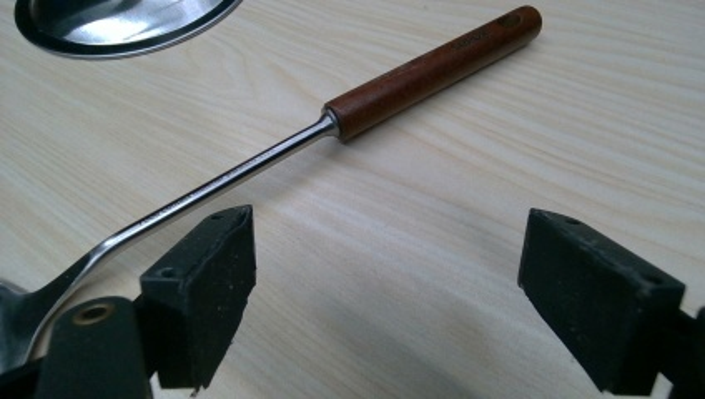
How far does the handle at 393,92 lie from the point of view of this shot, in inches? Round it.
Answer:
Approx. 6 inches
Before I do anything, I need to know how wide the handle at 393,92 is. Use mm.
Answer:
Approx. 16 millimetres
